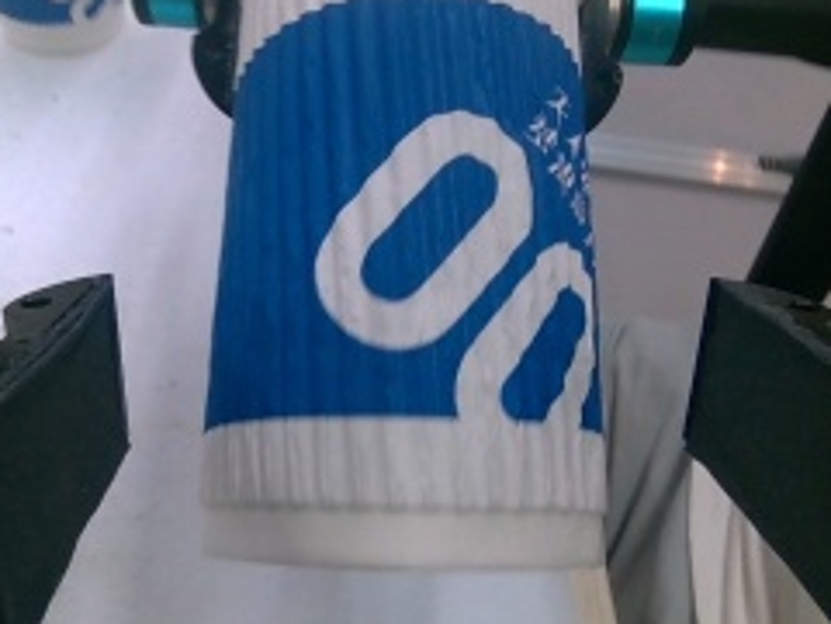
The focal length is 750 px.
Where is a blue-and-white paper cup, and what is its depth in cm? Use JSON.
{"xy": [406, 414], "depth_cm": 8.2}
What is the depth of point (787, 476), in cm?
8.5
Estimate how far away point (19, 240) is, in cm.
27.5
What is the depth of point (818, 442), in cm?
8.0
